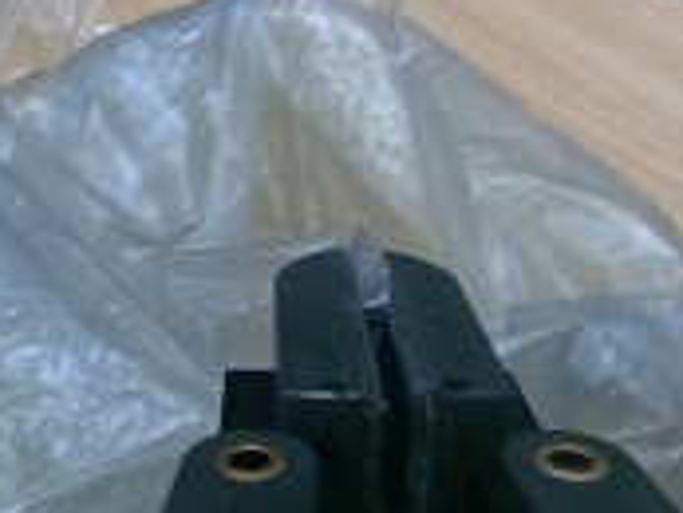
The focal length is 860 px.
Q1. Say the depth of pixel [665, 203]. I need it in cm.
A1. 37.4 cm

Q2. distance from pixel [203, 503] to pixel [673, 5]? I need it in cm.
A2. 47.0 cm

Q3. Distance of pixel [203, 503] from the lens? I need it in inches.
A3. 2.5 in

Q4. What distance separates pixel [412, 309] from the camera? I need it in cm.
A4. 9.3 cm

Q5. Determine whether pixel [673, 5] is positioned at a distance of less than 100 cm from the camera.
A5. yes

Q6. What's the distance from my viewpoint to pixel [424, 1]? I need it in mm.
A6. 483 mm

